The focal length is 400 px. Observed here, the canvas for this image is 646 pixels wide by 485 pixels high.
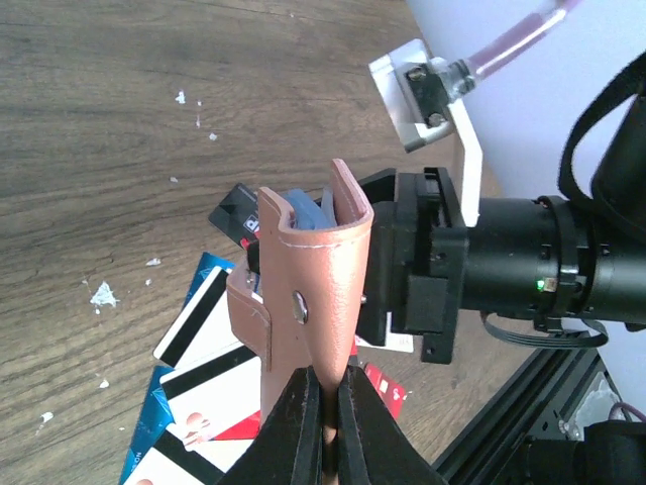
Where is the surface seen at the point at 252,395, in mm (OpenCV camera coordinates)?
(-58, 116, 306)

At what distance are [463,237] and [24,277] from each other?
265mm

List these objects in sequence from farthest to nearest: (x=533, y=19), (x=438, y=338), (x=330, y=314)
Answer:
(x=438, y=338) > (x=533, y=19) > (x=330, y=314)

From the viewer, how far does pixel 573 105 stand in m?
0.610

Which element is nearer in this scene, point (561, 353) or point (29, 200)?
point (29, 200)

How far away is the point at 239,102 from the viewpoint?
402 millimetres

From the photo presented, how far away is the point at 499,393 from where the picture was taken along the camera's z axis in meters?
0.484

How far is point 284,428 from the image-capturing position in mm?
63

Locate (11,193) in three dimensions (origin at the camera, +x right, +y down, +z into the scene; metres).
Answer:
(-0.210, -0.035, 0.260)

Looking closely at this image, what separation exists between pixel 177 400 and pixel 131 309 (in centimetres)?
7.1

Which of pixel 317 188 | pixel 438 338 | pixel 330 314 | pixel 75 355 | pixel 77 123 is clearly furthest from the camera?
pixel 317 188

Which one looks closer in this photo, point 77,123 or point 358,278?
point 358,278

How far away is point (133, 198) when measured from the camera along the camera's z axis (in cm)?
30.7

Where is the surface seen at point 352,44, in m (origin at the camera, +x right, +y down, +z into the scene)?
(0.036, -0.286, 0.560)

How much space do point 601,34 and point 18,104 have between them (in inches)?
28.08

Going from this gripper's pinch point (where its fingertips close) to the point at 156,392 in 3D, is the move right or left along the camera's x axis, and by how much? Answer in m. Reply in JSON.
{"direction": "left", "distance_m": 0.117}

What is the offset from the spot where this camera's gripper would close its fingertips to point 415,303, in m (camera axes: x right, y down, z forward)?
(0.035, -0.012, 0.064)

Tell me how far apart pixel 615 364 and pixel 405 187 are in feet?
2.252

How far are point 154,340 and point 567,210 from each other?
266mm

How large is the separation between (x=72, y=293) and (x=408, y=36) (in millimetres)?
642

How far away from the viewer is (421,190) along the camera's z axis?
0.183 meters

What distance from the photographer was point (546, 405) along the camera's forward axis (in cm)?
51.8

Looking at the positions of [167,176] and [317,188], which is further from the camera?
[317,188]

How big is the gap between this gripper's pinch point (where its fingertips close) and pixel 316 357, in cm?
2.0

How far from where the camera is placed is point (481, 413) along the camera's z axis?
45.5cm

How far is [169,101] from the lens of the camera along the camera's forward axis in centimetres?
35.5

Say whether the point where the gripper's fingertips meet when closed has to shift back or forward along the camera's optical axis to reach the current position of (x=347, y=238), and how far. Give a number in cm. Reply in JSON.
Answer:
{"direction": "back", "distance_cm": 2.2}
